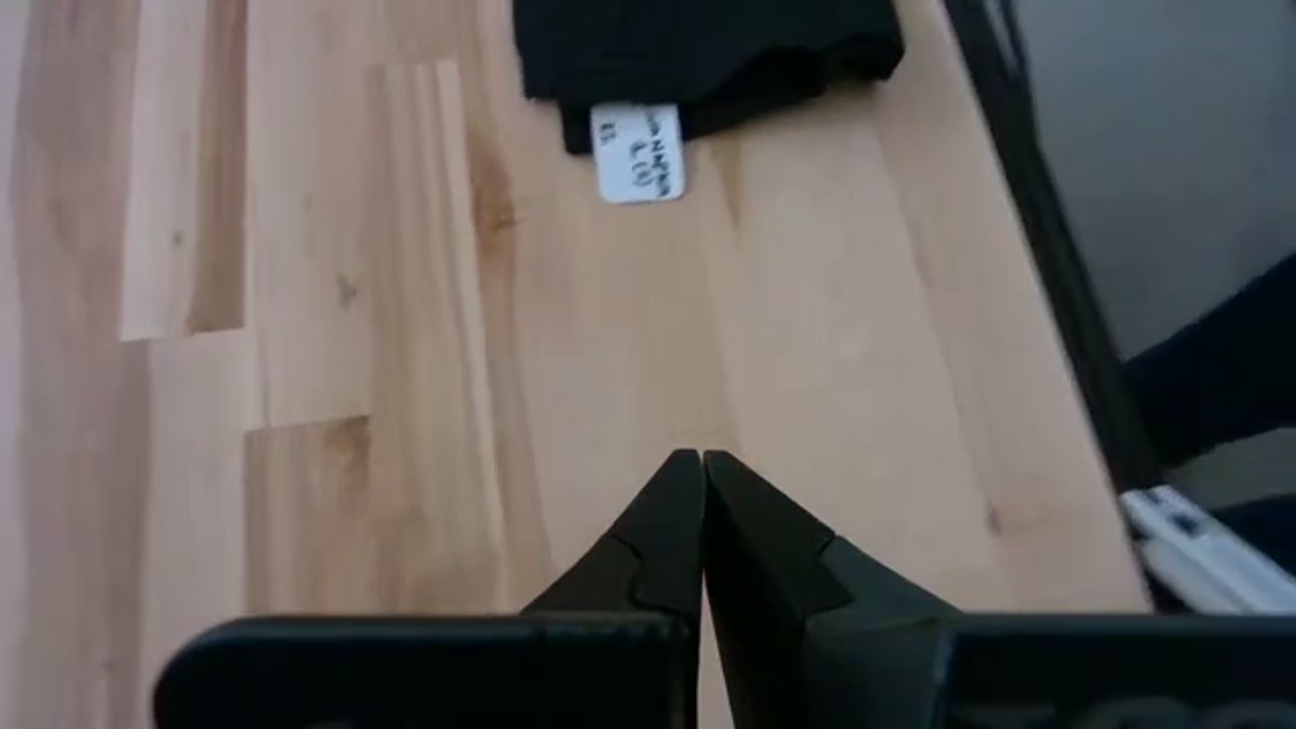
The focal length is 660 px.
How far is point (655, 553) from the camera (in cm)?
6.9
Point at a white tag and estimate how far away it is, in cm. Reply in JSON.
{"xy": [638, 150], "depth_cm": 27.0}
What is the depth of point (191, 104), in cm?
26.8
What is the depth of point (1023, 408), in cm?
25.3
